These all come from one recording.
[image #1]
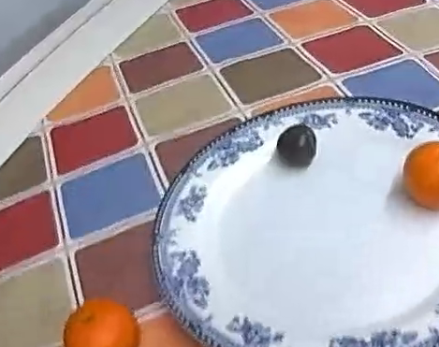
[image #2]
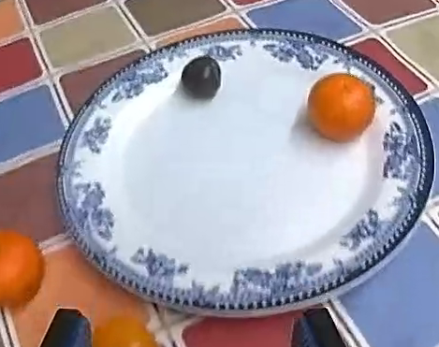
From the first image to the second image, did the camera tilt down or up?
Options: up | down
down

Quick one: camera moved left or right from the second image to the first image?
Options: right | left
left

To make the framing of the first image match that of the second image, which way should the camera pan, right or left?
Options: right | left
right

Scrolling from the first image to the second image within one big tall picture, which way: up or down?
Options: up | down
down

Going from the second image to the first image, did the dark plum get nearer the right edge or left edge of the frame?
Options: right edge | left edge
right edge

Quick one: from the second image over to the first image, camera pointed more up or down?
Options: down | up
up

